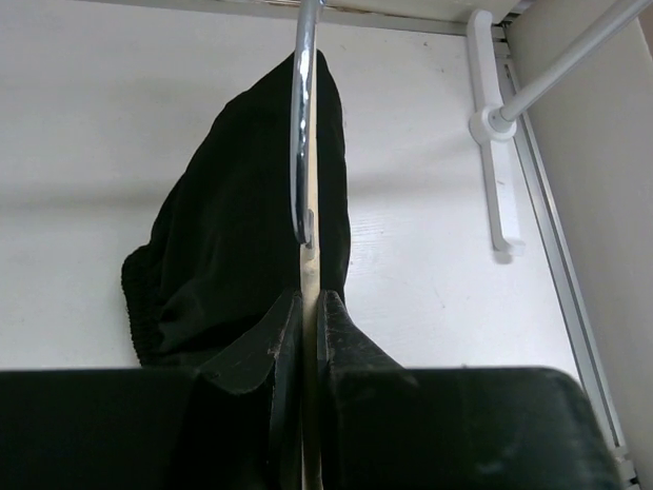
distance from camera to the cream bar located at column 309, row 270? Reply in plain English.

Relative to the camera, the cream bar located at column 309, row 270 sits at a depth of 13.8 centimetres.

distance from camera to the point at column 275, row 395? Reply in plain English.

Relative to the camera, the point at column 275, row 395 sits at a depth of 6.3 centimetres.

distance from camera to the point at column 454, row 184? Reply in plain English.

Relative to the camera, the point at column 454, row 184 sits at a depth of 54.4 centimetres.

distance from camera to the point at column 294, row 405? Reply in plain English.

Relative to the camera, the point at column 294, row 405 sits at a depth of 9.4 centimetres.

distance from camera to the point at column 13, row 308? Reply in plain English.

Relative to the camera, the point at column 13, row 308 sits at a depth of 36.1 centimetres.

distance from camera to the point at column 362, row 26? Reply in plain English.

Relative to the camera, the point at column 362, row 26 sits at a depth of 56.8 centimetres.

